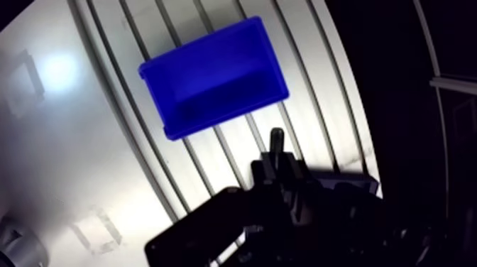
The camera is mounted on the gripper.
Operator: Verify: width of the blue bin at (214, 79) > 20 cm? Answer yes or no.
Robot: no
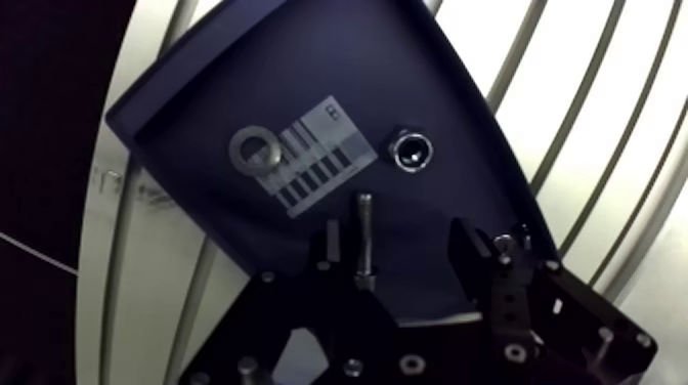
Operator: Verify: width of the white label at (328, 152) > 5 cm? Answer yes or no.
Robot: no
